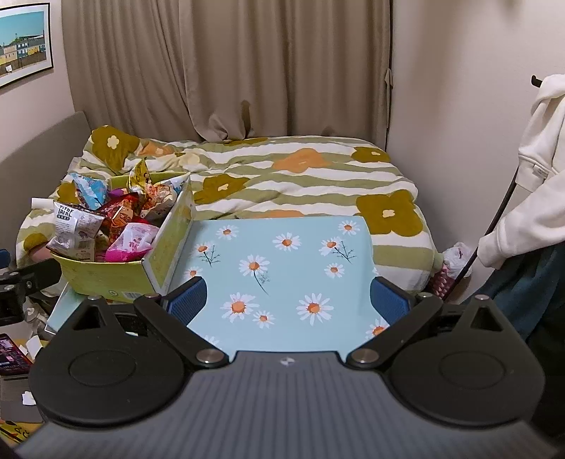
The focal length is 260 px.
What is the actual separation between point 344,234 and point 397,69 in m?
1.278

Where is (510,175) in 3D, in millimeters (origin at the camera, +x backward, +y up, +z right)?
(-602, 137, 715)

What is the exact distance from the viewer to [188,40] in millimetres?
1175

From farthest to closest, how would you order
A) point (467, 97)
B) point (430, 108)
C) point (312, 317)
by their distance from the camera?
point (430, 108), point (467, 97), point (312, 317)

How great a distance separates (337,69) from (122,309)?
165.9cm

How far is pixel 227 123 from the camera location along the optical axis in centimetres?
155.3

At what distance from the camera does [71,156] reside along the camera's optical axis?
1256mm

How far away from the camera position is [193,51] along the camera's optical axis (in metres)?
1.225

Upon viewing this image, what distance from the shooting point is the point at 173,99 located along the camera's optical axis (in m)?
1.465

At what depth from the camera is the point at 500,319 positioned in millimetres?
61

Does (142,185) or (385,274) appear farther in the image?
(385,274)

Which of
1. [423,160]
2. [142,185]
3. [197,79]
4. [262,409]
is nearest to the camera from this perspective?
[262,409]

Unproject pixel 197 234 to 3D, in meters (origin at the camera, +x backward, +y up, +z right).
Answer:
(-0.614, -0.039, -0.213)

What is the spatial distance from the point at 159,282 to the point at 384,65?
5.308 feet

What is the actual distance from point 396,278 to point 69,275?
0.888m

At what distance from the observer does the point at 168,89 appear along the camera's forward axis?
55.77 inches

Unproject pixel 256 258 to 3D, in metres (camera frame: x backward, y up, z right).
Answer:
(-0.548, -0.084, -0.062)

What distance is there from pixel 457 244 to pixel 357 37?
1.272m

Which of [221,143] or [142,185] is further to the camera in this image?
[221,143]

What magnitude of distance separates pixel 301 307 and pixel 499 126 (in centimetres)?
84.1

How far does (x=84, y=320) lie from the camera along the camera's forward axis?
0.066m

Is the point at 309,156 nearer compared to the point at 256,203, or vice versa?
the point at 256,203

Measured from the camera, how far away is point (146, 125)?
5.182 feet
